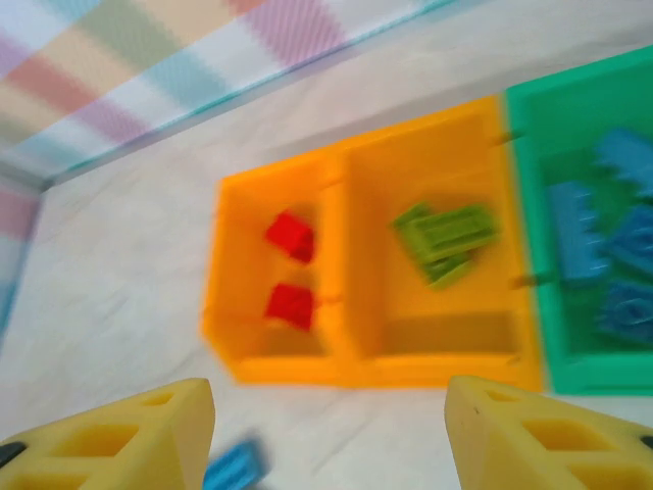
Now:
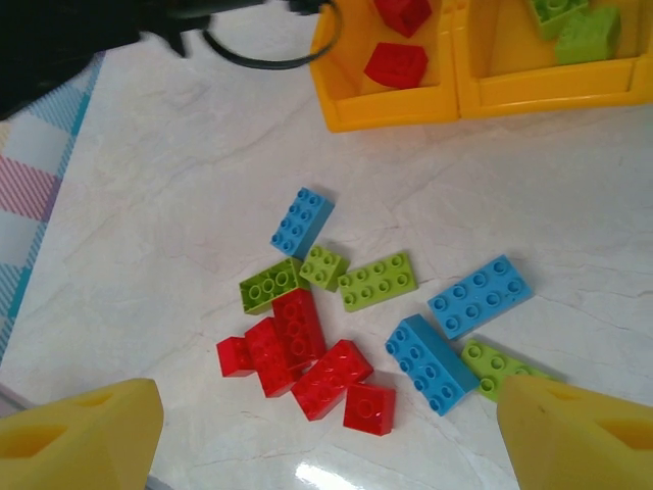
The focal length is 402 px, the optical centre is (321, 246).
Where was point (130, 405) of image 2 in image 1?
on the gripper
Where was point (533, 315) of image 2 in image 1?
out of view
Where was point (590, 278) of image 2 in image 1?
out of view
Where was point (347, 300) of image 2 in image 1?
out of view
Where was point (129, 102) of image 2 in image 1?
[52, 305]
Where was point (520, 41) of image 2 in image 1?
[410, 283]
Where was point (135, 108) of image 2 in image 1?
[58, 313]
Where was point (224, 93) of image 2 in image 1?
[142, 307]
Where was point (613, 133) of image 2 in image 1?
hidden
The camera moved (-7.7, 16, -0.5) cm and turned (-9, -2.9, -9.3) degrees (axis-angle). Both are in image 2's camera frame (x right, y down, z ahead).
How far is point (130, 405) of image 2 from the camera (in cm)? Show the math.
In image 1: it moves with the camera, so can't triangulate
Estimated depth: about 8.0 cm
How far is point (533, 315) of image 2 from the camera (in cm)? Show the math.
In image 1: out of view, so can't triangulate
Estimated depth: about 27.3 cm
